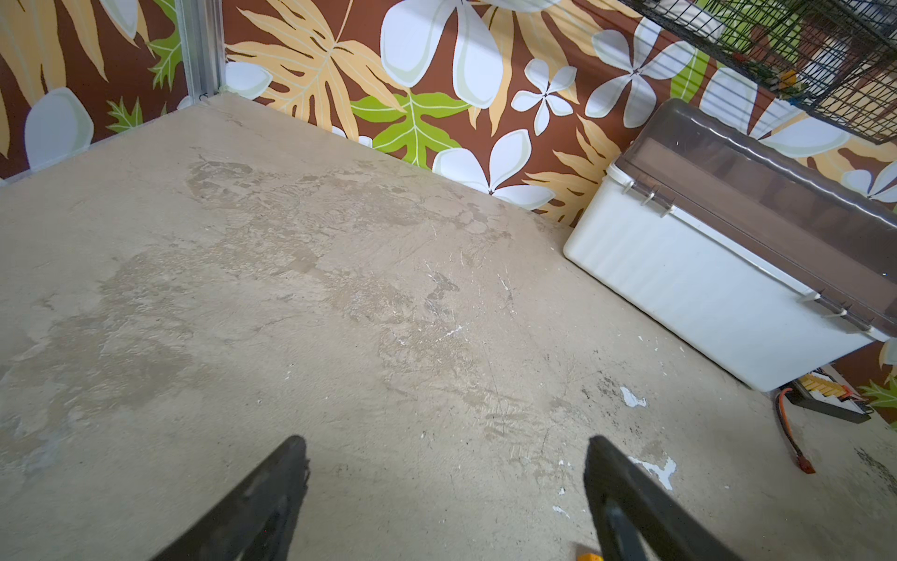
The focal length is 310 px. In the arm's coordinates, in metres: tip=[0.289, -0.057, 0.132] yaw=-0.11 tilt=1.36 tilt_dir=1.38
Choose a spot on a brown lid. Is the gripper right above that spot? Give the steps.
Brown lid: at (748, 197)
Going straight down, the gripper lands at: (360, 559)
Gap right in the picture ≈ 0.339 m
Gap up in the picture ≈ 0.277 m
Picture right, in the arm's axes = (cos(yaw), sin(yaw)) = (cos(-0.11), sin(-0.11)) = (0.994, -0.110)
Picture up, in the arm's axes = (-sin(yaw), cos(yaw)) = (0.110, 0.994)
Move = gap right × picture right + gap up × picture up = 0.339 × (0.994, -0.110) + 0.277 × (0.110, 0.994) = (0.367, 0.238) m
Target = tip + move = (0.289, -0.057) + (0.367, 0.238) = (0.656, 0.181) m
Length of the move = √(0.367² + 0.238²) = 0.437 m
Lined up (within 0.02 m)? 0.437 ≥ 0.02, so no
